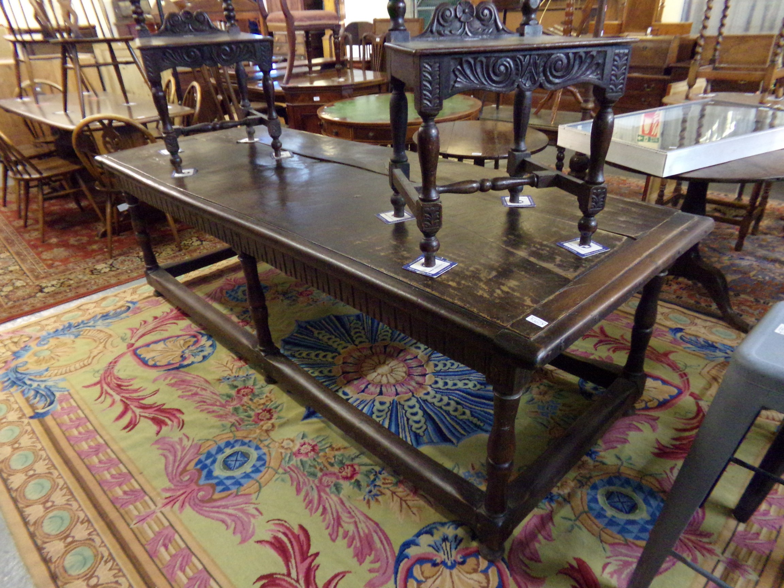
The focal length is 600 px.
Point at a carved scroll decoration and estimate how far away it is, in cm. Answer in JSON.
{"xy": [527, 71], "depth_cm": 147.5}
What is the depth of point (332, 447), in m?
2.173
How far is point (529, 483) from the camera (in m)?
1.768
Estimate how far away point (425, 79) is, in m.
1.391
